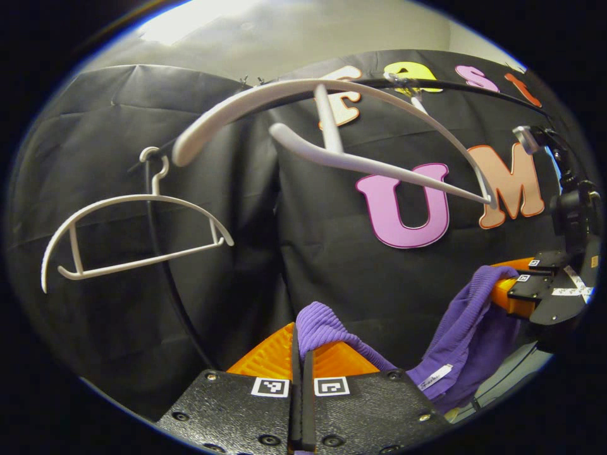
Find the depth of the spot at x=290, y=232.

75.3 cm

how far the spot at x=446, y=201 from the spot at x=272, y=367

60.3 cm

Let me check the distance from the spot at x=152, y=223 to the spot at x=447, y=143.

74.2 cm

The spot at x=157, y=296 and the spot at x=446, y=201: which one is nearer to the camera?

The spot at x=157, y=296

Find the depth of the spot at x=272, y=367.

7.8 cm

What is the Euclidean distance between the spot at x=141, y=277 and the spot at x=157, y=296?

6.9 cm

Determine whether the spot at x=152, y=223 or the spot at x=447, y=143 is closer to the camera.

The spot at x=152, y=223

